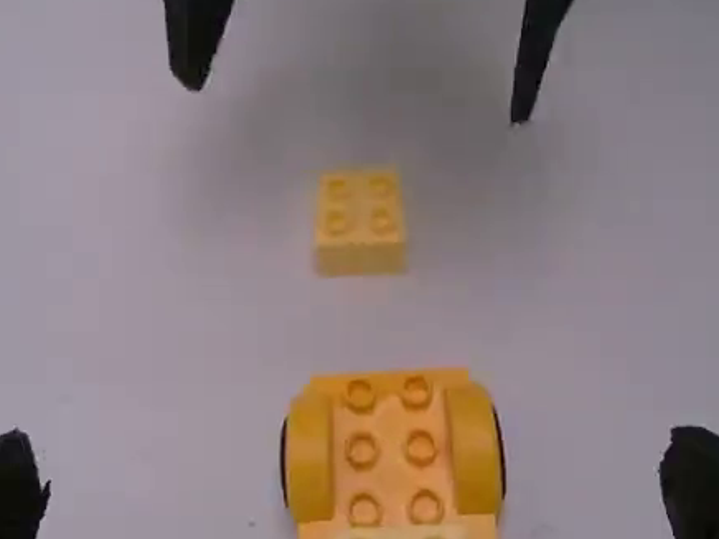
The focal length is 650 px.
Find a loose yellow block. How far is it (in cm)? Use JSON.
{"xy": [361, 224], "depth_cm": 22.8}
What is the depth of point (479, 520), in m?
0.163
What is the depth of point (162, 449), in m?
0.203
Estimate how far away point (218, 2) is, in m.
0.202
